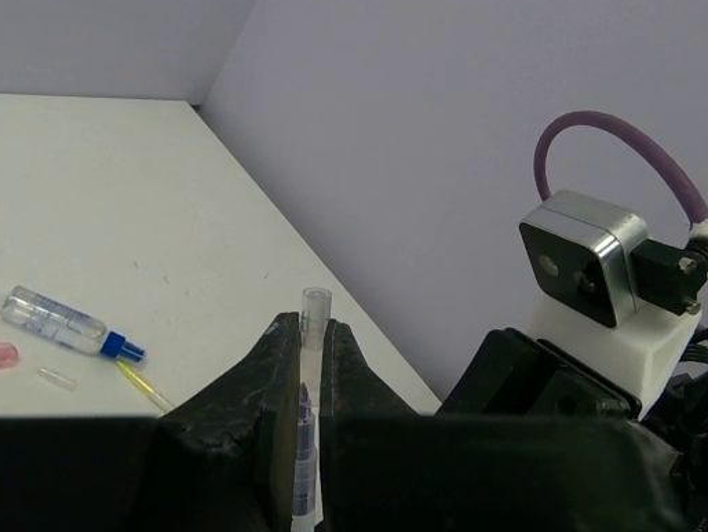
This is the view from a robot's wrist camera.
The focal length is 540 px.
### What is the distance between the camera and the point at (612, 86) in cm?
61.7 centimetres

### I'd like the distance from the camera to the point at (599, 4). [cm]
60.7 centimetres

### Say which is nearer to the lens: the point at (306, 225) or the point at (424, 70).
the point at (424, 70)

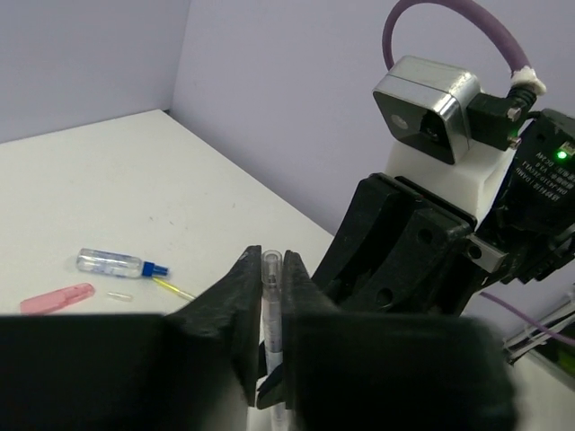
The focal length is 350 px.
### What is the distance between the camera and the point at (469, 122) in cm?
15.0 centimetres

### I'd like the distance from the camera to the point at (460, 83). [cm]
14.3 centimetres

### Say which is nearer to the lens: the point at (260, 13) or the point at (114, 281).
the point at (114, 281)

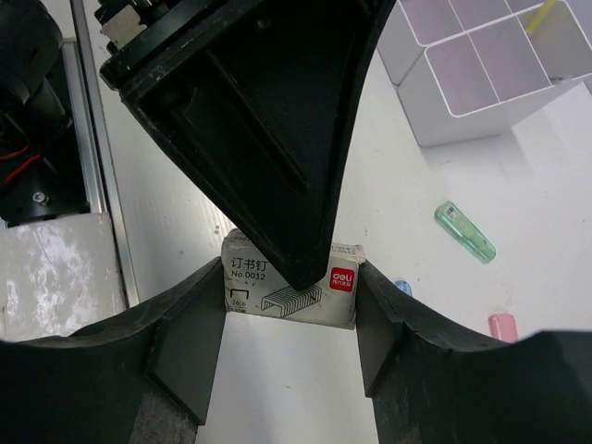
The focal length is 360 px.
### What is the distance between the camera and the point at (128, 282) in cm?
33.1 centimetres

### I'd like the distance from the camera to the point at (13, 153). [cm]
33.3 centimetres

### Say which is nearer to the lens: the point at (526, 206) or the point at (471, 311).
the point at (471, 311)

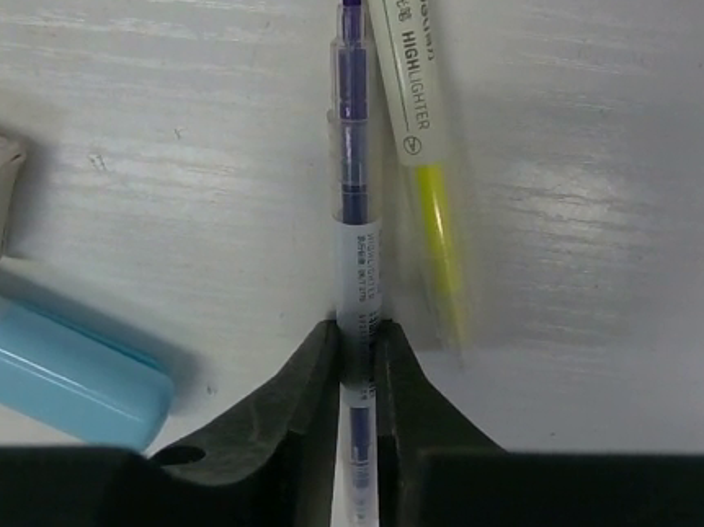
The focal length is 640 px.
### What is the distance between the camera and the point at (92, 349) in cm?
14.3 centimetres

### I'd like the distance from the camera to the point at (414, 296). [cm]
14.3 centimetres

